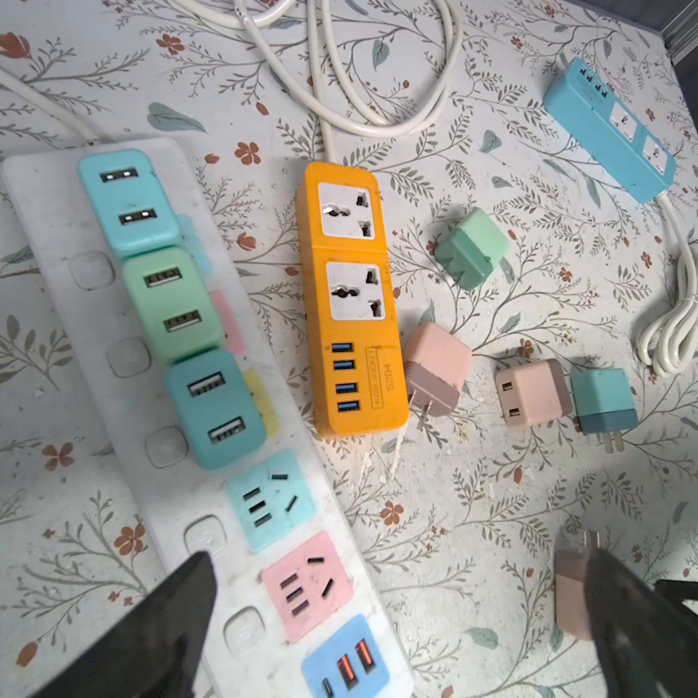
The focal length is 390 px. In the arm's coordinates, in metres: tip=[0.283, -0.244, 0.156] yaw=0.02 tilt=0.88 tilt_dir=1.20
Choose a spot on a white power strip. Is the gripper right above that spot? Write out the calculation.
White power strip: at (46, 206)
Spot straight below the gripper: (303, 528)
Gap right in the picture ≈ -0.127 m
Gap up in the picture ≈ 0.133 m
Picture right, in the arm's axes = (cos(yaw), sin(yaw)) = (cos(0.02), sin(0.02)) = (1.000, 0.020)
Picture up, in the arm's axes = (-sin(yaw), cos(yaw)) = (-0.020, 1.000)
Move = gap right * picture right + gap up * picture up = -0.127 * (1.000, 0.020) + 0.133 * (-0.020, 1.000) = (-0.130, 0.130) m
Goal = tip + move = (0.283, -0.244) + (-0.130, 0.130) = (0.153, -0.114) m
Length of the move = sqrt((-0.130)^2 + 0.130^2) = 0.184 m
Lined up (within 0.02 m)? 0.184 >= 0.02, so no
